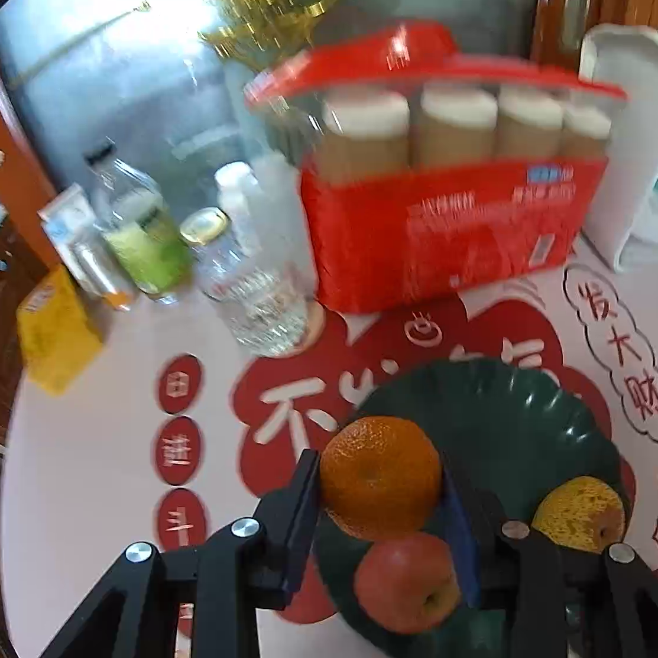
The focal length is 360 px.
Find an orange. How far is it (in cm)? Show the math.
Position in the image: (381, 470)
Edges: (320, 480), (440, 475)
Size in pixels = sqrt((440 - 320)**2 + (480 - 475)**2) = 120 px
Actual size ~ 3.7 cm
Distance = focal length * actual size / size in pixels = 360 * 3.7 / 120 = 11.1 cm
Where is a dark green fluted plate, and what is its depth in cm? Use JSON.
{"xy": [502, 425], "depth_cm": 27.3}
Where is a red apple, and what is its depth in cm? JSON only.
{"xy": [404, 580], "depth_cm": 17.8}
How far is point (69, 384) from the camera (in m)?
0.32
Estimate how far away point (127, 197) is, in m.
0.26
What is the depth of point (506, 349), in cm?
32.2
